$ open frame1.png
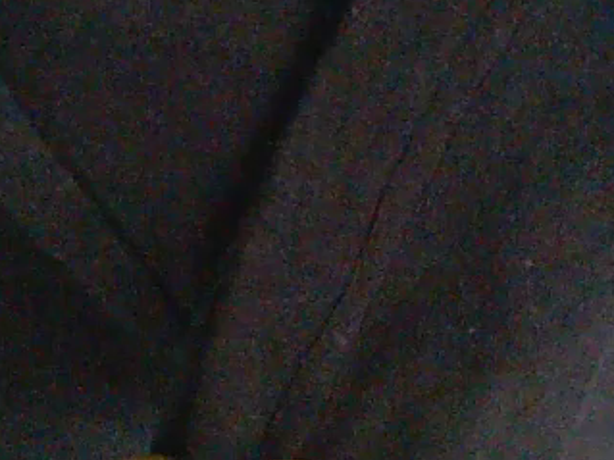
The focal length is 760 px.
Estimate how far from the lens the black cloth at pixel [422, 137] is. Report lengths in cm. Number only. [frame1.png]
10.4
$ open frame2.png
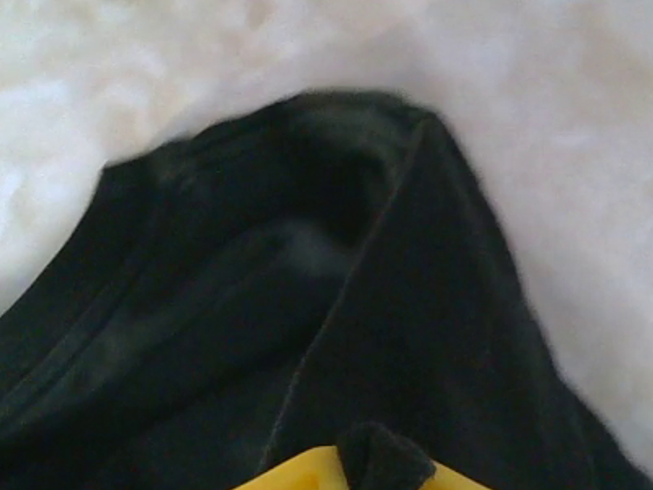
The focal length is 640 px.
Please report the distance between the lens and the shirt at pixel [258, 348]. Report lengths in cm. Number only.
22.0
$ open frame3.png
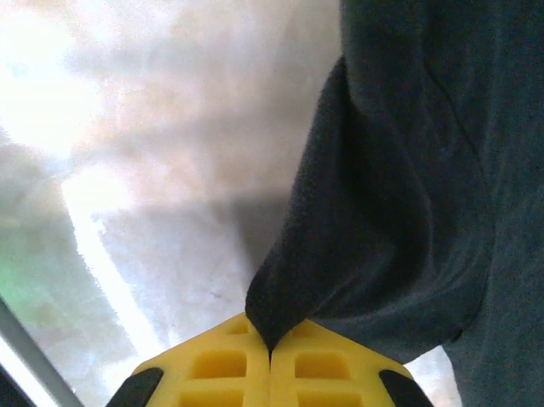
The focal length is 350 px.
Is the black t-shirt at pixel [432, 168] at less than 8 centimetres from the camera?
No
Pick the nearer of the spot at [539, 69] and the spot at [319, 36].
spot at [319, 36]
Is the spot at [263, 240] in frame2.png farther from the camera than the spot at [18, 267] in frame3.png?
Yes
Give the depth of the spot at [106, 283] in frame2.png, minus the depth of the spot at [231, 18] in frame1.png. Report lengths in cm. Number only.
12.1
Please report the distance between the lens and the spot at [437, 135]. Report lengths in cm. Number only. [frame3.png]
16.7
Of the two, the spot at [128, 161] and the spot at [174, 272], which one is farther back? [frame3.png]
spot at [174, 272]
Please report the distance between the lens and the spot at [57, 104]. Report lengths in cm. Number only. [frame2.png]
22.6
